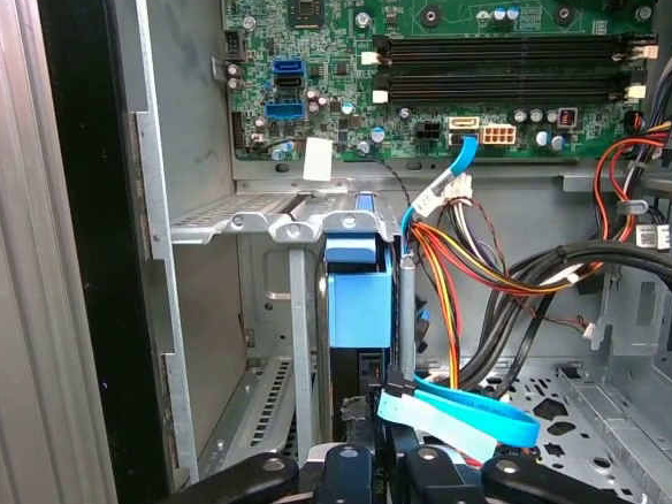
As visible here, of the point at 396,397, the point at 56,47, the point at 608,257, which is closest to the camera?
the point at 56,47

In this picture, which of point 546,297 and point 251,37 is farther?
point 546,297

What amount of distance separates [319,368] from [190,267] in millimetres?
90

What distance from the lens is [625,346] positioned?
0.832ft

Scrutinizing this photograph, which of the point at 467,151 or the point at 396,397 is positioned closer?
the point at 396,397

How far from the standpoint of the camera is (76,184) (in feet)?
0.43

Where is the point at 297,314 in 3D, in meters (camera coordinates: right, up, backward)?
(-0.014, -0.022, -0.161)

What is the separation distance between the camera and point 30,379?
1.154 ft

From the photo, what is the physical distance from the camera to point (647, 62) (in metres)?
0.25

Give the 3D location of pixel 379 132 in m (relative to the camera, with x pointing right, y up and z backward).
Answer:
(0.026, 0.071, -0.271)

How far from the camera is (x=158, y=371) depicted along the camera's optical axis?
0.15m

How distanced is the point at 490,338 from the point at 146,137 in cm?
20.0

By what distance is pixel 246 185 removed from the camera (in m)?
0.30

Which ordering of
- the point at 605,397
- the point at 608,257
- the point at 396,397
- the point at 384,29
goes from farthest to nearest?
the point at 605,397
the point at 384,29
the point at 608,257
the point at 396,397

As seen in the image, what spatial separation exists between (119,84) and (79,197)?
0.113ft

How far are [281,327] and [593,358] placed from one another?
0.22 meters

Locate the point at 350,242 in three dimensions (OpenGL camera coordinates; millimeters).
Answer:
(5, 3, -147)

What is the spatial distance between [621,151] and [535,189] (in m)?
0.05

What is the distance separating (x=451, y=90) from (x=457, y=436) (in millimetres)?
194

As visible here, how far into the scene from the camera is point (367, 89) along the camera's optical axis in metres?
0.27

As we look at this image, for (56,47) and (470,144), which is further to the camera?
(470,144)

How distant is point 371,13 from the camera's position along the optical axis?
260 millimetres

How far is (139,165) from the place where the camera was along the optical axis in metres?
0.14
